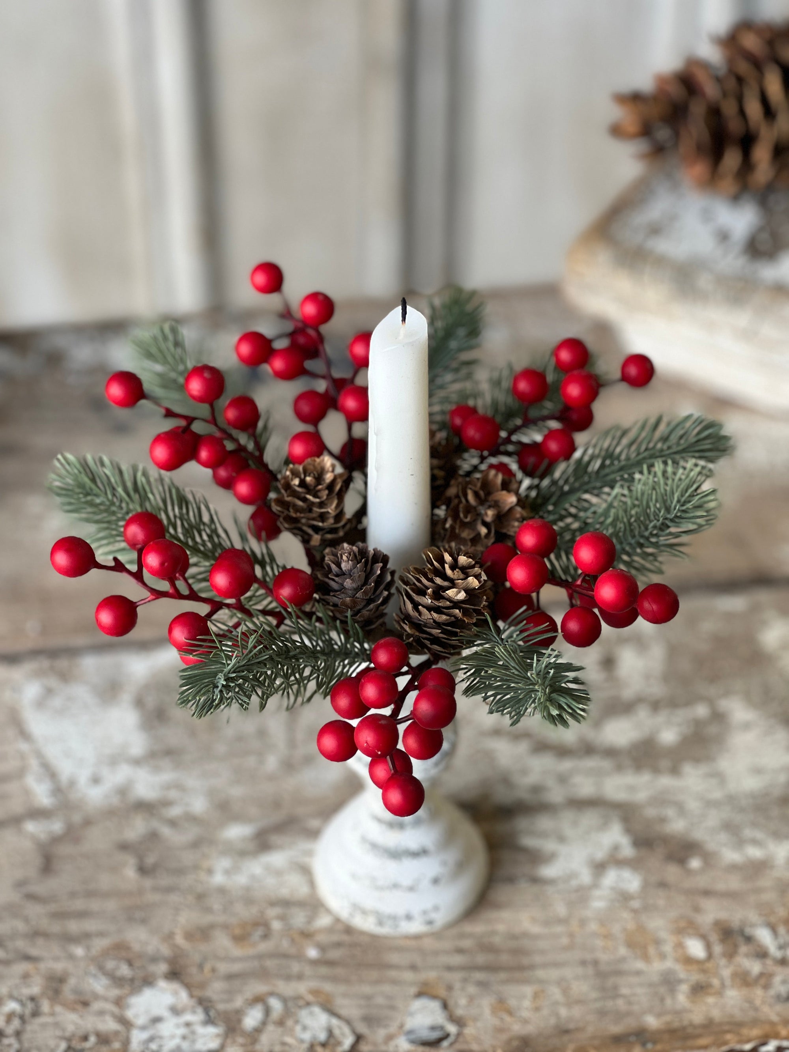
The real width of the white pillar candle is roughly 0.02m.
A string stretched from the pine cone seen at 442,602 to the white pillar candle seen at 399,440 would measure 0.06m.
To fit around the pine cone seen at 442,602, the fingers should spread 0.03m.
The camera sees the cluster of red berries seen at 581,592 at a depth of 0.55m.
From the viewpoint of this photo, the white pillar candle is 0.56m away.
